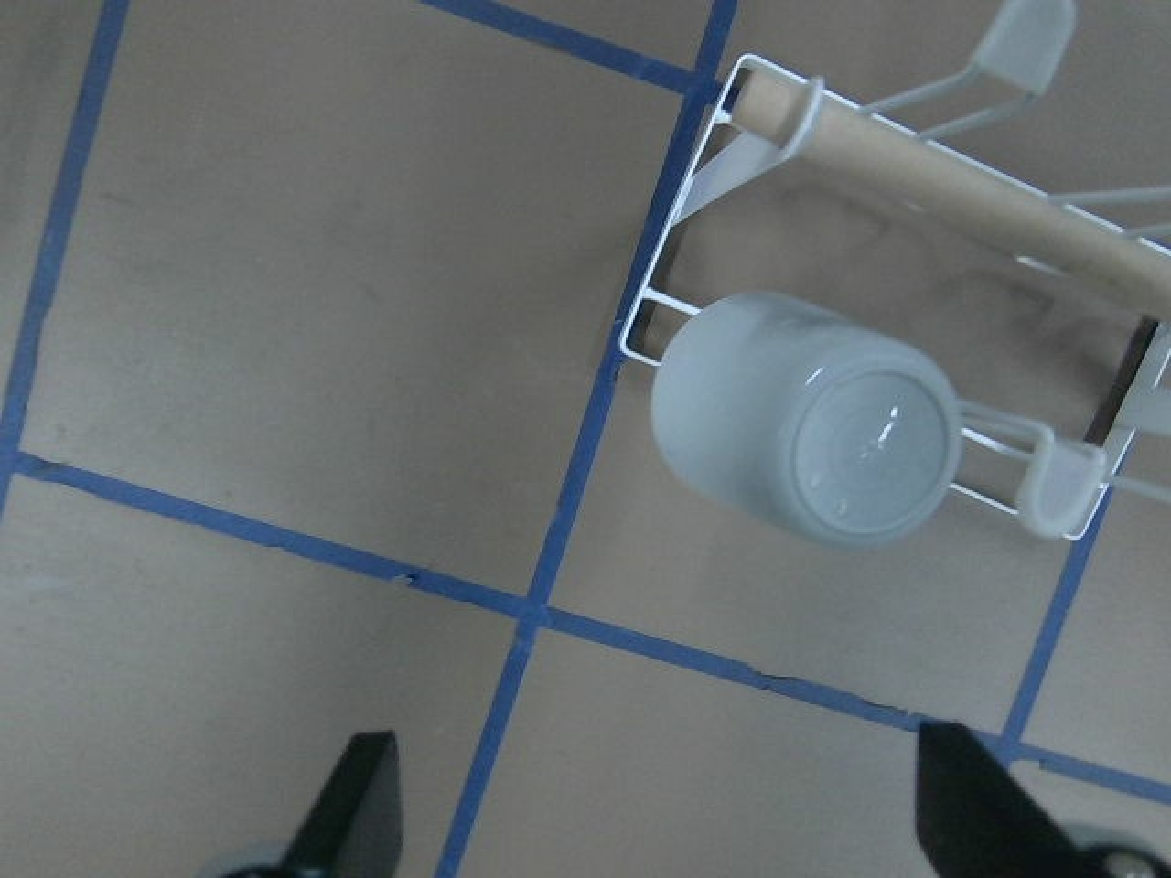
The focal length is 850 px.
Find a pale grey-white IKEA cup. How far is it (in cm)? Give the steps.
Position in the image: (802, 419)
Edge pixels: (765, 520), (848, 321)
Apparent size = sqrt((848 - 765)^2 + (520 - 321)^2) = 216 px
Real size ≈ 5.9 cm
Depth = focal length * real size / apparent size = 850 * 5.9 / 216 = 23.2 cm
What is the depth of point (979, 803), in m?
0.123
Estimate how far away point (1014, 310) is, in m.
0.375
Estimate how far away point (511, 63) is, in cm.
35.1
